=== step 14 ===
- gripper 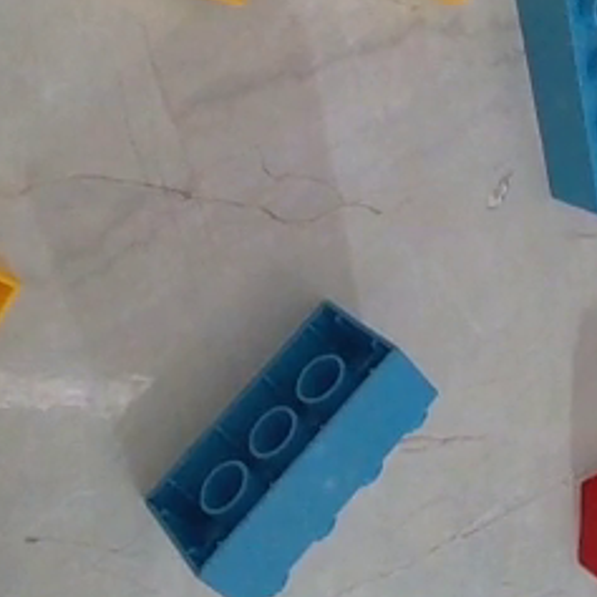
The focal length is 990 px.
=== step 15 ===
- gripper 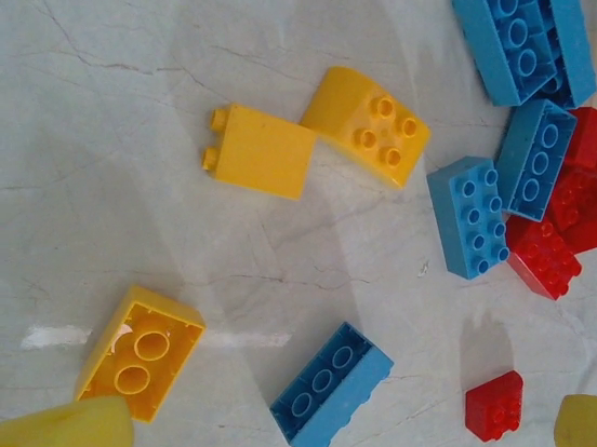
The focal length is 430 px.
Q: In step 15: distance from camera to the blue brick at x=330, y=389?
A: 21.2 centimetres from the camera.
